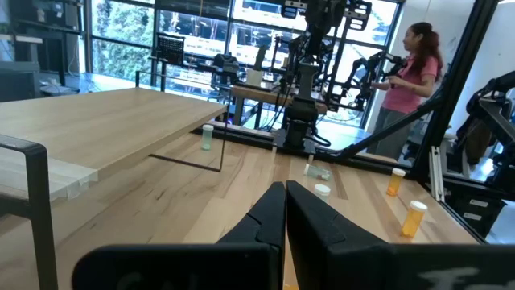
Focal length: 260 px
Report fingertip-to-white cap seen at 417,205 range. Use inches. Roughly is fine.
Answer:
around 17 inches
